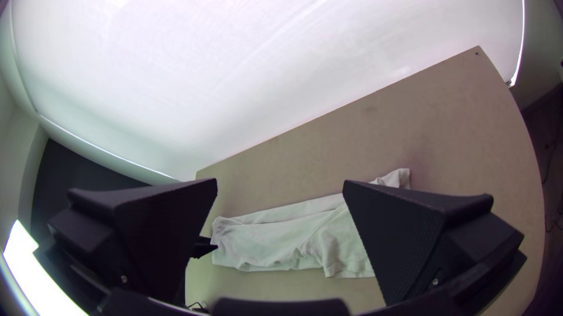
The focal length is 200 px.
Straight-line distance, the surface at (377, 211) to the surface at (389, 202): 10 mm.
Straight-line distance, the surface at (226, 218) to the surface at (137, 152): 672 mm.
Straight-line distance, the surface at (255, 43) to the surface at (177, 82): 239 mm.
The depth of the surface at (226, 218) is 628 mm.
